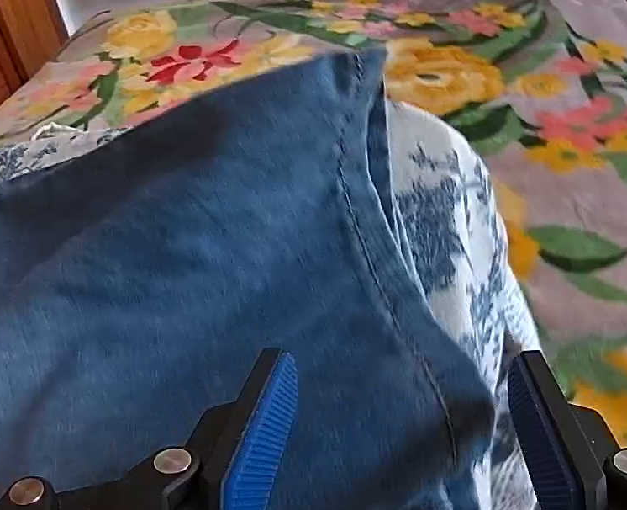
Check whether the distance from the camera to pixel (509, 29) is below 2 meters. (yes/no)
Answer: Yes
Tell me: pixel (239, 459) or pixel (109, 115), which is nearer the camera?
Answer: Pixel (239, 459)
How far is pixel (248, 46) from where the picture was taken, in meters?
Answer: ~0.903 meters
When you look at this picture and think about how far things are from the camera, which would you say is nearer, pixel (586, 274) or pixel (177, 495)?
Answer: Pixel (177, 495)
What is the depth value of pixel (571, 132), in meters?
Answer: ~0.588 meters
